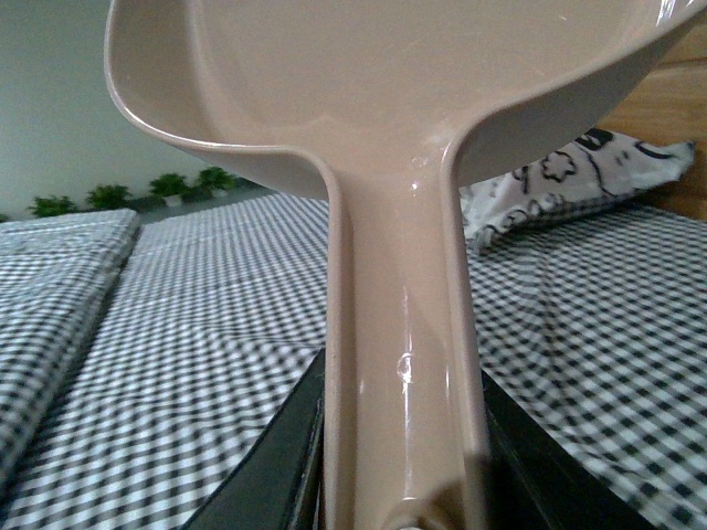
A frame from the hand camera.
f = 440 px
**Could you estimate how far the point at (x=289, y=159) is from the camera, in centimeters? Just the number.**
10.2

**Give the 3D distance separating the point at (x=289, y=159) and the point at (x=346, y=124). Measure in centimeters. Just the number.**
7.6

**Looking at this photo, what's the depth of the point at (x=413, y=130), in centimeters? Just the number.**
15.8

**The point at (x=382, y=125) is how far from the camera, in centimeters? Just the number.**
16.4

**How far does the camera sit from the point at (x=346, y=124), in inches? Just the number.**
6.7

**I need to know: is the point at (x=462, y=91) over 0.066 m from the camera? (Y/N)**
Y

